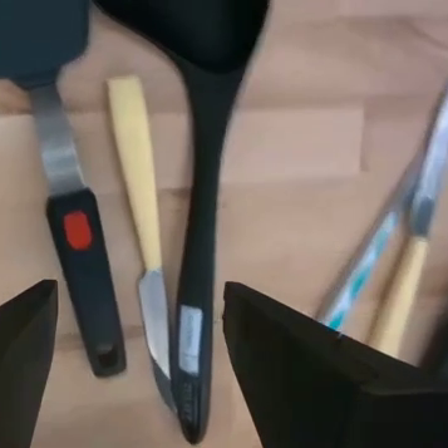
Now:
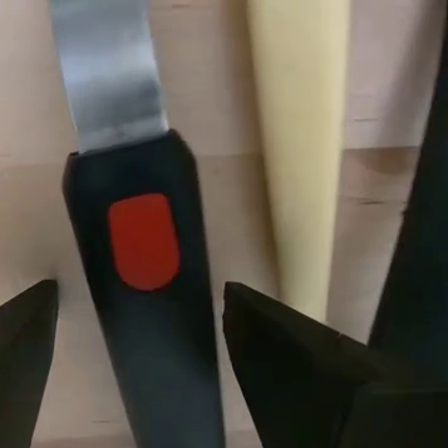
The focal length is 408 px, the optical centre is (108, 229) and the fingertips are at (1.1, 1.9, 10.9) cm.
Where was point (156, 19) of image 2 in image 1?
[77, 138]
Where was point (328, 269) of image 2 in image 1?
[159, 242]
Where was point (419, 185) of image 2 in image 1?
[193, 202]
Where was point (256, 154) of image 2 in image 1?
[124, 193]
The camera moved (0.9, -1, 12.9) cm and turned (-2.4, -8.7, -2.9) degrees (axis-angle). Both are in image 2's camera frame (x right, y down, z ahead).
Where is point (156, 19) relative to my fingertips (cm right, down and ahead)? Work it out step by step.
Match in image 1: (77, 138)
Lens distortion: small
Without the rotation = (77, 138) rotated by (2.4, 8.7, 2.9) degrees = (144, 120)
Parallax in y = 120 - 19 = 101 px
Pixels from centre = 120 - 229 = -109 px
Depth = (focal length · move down - pixels from centre · move ahead) / parallax = (408 · (-1) - (-109) · 12.9) / 101 = (-408 - (-1406.1)) / 101 = 998.1 / 101 = 9.9 cm
Right of the camera = (x - centre x) · depth / focal length = (156 - 108) · 9.9 / 408 = 1.2 cm
Down from the camera = (y - centre y) · depth / focal length = (19 - 229) · 9.9 / 408 = -5.1 cm
From the fingertips = (right, down, depth) - fingertips = (1.2, -5.1, 9.9) - (1.1, 1.9, 10.9) = (0.1, -7.0, -1.0) cm
Is that point where the fingertips would close? no
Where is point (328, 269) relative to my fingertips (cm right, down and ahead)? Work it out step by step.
Match in image 1: (159, 242)
Lens distortion: small
Without the rotation = (159, 242) rotated by (2.4, 8.7, 2.9) degrees = (223, 229)
Parallax in x = 223 - 328 = -105 px
Pixels from centre = 223 - 108 = 115 px
Depth = (focal length · move right - pixels from centre · move ahead) / parallax = (408 · 0.9 - 115 · 12.9) / (-105) = (367.2 - 1483.5) / (-105) = -1116.3 / (-105) = 10.6 cm
Right of the camera = (x - centre x) · depth / focal length = (328 - 108) · 10.6 / 408 = 5.7 cm
Down from the camera = (y - centre y) · depth / focal length = (269 - 229) · 10.6 / 408 = 1.0 cm
From the fingertips = (right, down, depth) - fingertips = (5.7, 1.0, 10.6) - (1.1, 1.9, 10.9) = (4.6, -0.9, -0.3) cm
Is that point where the fingertips would close? maybe
